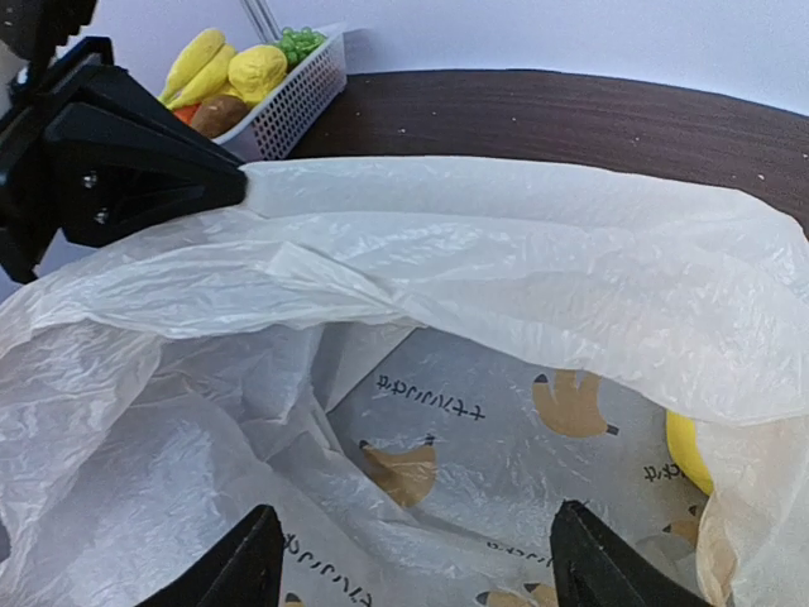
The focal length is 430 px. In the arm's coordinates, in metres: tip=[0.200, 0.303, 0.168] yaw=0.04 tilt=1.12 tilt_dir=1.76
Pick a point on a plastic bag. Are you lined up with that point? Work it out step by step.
Plastic bag: at (664, 287)
Spot straight below the gripper: (502, 562)
Offset right in the picture ≈ 0.075 m
Offset up in the picture ≈ 0.054 m
Picture right, in the arm's axes = (cos(yaw), sin(yaw)) = (cos(0.04), sin(0.04)) = (0.999, 0.040)
Picture up, in the arm's axes = (-sin(yaw), cos(yaw)) = (-0.040, 0.999)
Move = offset right × picture right + offset up × picture up = 0.075 × (0.999, 0.040) + 0.054 × (-0.040, 0.999) = (0.073, 0.057) m
New position = tip + move = (0.200, 0.303) + (0.073, 0.057) = (0.273, 0.360) m
Length of the move = √(0.073² + 0.057²) = 0.093 m
Lined up (within 0.02 m)? 0.093 ≥ 0.02, so no
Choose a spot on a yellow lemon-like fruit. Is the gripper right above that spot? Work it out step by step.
Yellow lemon-like fruit: at (680, 430)
Spot straight below the gripper: (502, 562)
Offset right in the picture ≈ 0.109 m
Offset up in the picture ≈ 0.051 m
Picture right, in the arm's axes = (cos(yaw), sin(yaw)) = (cos(0.04), sin(0.04)) = (0.999, 0.040)
Picture up, in the arm's axes = (-sin(yaw), cos(yaw)) = (-0.040, 0.999)
Move = offset right × picture right + offset up × picture up = 0.109 × (0.999, 0.040) + 0.051 × (-0.040, 0.999) = (0.107, 0.055) m
New position = tip + move = (0.200, 0.303) + (0.107, 0.055) = (0.307, 0.358) m
Length of the move = √(0.107² + 0.055²) = 0.120 m
Lined up (within 0.02 m)? 0.120 ≥ 0.02, so no
